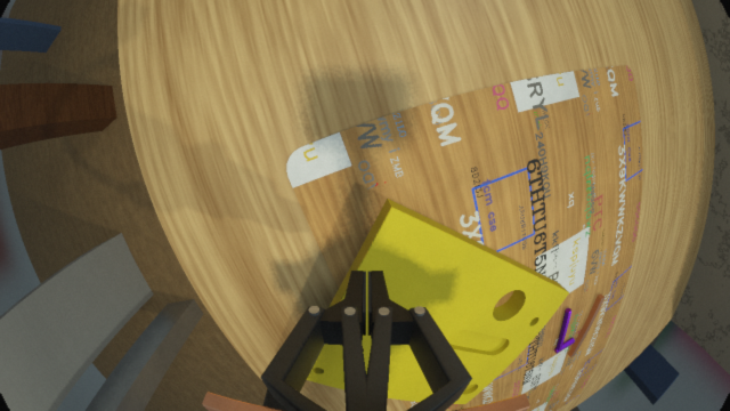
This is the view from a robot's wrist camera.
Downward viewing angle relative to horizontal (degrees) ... 73 deg
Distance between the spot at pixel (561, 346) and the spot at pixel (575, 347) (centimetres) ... 5cm
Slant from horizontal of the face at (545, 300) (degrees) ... 0 deg
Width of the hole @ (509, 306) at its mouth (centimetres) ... 3cm
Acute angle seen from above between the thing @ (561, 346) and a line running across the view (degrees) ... 72 deg
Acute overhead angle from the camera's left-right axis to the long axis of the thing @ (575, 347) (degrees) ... 89 deg
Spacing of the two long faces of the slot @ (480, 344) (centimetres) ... 2cm
